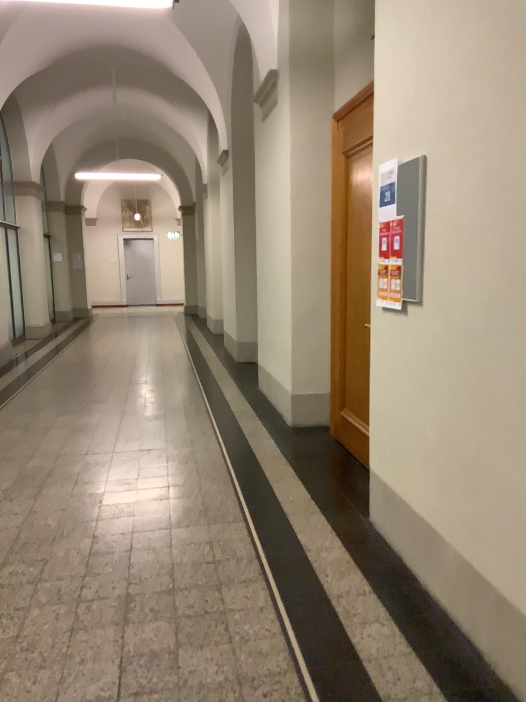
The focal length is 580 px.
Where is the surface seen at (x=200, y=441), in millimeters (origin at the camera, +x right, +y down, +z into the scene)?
(-487, 772, 4555)

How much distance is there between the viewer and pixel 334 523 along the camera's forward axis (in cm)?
312

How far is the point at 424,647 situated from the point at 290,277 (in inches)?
129

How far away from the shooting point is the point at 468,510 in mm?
2141

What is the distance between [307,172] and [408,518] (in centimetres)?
305

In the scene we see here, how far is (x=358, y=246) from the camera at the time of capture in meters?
3.99

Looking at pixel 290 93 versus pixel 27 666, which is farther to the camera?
pixel 290 93

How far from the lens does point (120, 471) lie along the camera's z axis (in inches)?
155

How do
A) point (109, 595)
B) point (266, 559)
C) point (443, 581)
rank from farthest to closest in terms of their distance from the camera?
1. point (266, 559)
2. point (109, 595)
3. point (443, 581)

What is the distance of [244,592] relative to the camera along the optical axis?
249 cm

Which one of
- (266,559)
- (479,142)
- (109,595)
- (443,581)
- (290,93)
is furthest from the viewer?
(290,93)

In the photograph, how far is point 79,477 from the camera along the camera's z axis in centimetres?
384

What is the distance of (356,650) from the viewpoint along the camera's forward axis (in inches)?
82.5

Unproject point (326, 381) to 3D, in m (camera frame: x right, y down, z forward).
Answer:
(0.54, 0.32, 4.86)

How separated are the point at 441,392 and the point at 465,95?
110 centimetres

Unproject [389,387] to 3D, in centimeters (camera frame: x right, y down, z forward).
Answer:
(63, 22, 288)

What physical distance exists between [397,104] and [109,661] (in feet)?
8.30

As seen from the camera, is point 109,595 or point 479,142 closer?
point 479,142

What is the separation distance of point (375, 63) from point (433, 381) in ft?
5.12

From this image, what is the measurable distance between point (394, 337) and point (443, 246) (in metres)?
0.66

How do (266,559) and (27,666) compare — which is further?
(266,559)

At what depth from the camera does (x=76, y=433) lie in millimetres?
4773

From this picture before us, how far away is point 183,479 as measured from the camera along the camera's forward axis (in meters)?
3.78
